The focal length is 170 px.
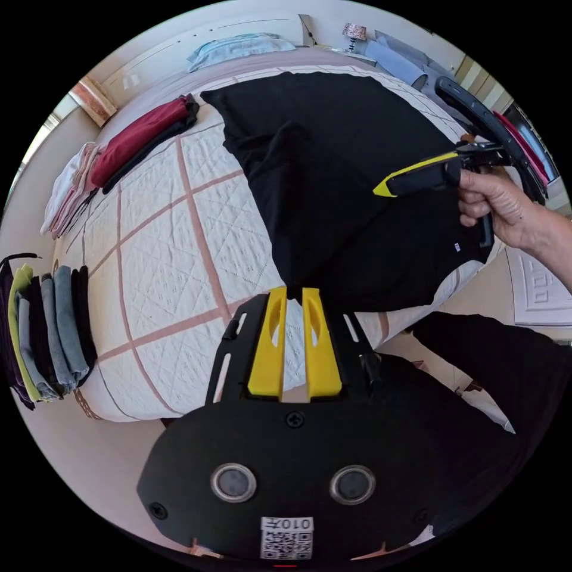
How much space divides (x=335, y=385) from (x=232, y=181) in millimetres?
285

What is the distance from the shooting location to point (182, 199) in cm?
22.1

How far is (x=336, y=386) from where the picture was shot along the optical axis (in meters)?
0.063

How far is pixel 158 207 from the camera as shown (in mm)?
223

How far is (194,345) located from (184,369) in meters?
0.048

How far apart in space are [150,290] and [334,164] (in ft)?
1.126

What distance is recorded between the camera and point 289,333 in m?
0.203

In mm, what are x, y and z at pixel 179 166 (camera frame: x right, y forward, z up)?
(-211, 229, 245)

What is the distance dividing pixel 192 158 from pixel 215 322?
312mm

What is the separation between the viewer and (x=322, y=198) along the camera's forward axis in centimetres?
20.4

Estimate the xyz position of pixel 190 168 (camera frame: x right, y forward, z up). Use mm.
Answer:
(-180, 227, 229)

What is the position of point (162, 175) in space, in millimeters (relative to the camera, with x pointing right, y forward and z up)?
(-254, 230, 236)

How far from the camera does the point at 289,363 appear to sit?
0.671 feet

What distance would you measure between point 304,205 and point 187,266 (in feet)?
0.591

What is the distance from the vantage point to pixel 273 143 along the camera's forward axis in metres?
0.202

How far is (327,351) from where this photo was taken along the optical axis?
0.255ft

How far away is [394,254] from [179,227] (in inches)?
12.56

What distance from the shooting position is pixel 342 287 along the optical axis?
0.209 meters
